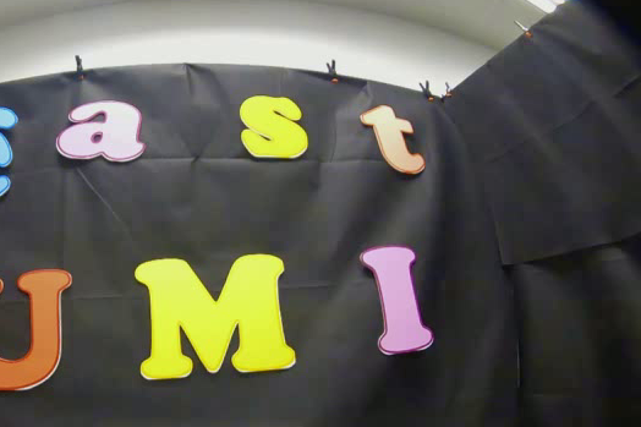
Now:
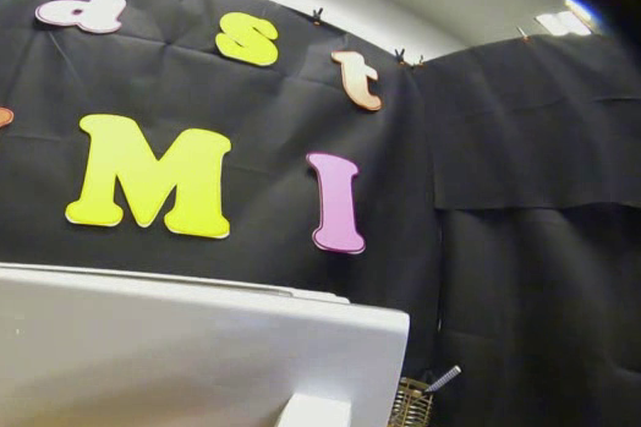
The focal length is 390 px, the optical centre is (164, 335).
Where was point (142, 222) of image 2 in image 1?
[211, 367]
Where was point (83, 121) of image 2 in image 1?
[138, 272]
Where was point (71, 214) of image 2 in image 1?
[146, 372]
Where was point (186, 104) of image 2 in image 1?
[230, 227]
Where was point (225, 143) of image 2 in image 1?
[278, 264]
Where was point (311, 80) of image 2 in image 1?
[348, 158]
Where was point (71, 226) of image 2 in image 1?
[148, 383]
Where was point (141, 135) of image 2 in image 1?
[194, 276]
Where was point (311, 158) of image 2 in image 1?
[365, 257]
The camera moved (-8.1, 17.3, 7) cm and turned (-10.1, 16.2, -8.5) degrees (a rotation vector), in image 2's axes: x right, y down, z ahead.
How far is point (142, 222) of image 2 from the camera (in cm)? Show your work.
Match in image 1: (211, 367)
Lens distortion: too large to triangulate
Depth by eye ≈ 72.5 cm
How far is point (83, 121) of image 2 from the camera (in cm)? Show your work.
Match in image 1: (138, 272)
Lens distortion: too large to triangulate
Depth by eye ≈ 66.6 cm
